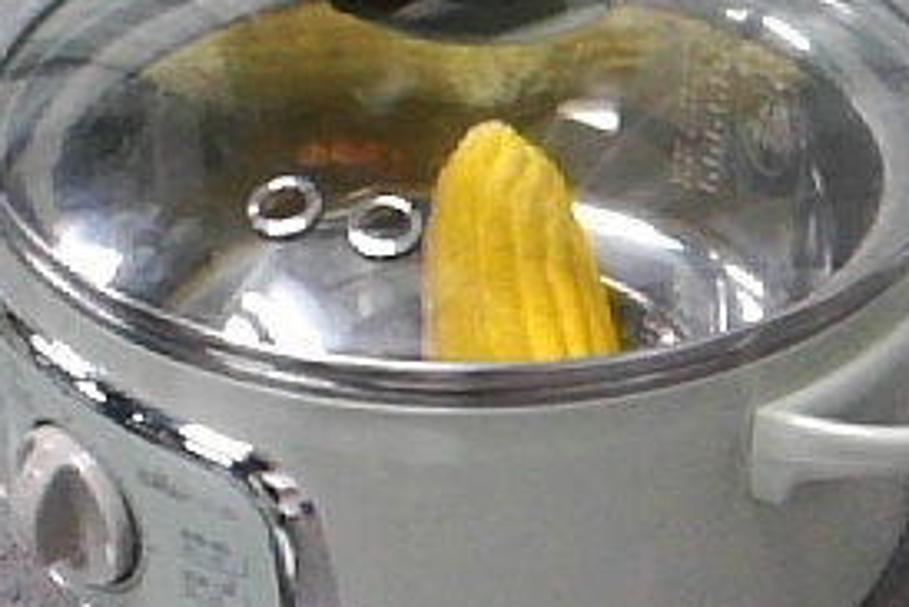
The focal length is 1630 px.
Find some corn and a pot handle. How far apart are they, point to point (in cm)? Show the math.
Corn: pixel (512, 293), depth ≈ 41.5 cm
Pot handle: pixel (801, 446), depth ≈ 33.5 cm
Offset across the image ≈ 7.0 cm
Depth offset = 41.5 - 33.5 = 8.0 cm
Total distance = √(offset across the image² + depth offset²) = √(7.0² + 8.0²) = 10.6 cm
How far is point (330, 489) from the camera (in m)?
0.331
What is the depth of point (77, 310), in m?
0.347
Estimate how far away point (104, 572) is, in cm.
36.7
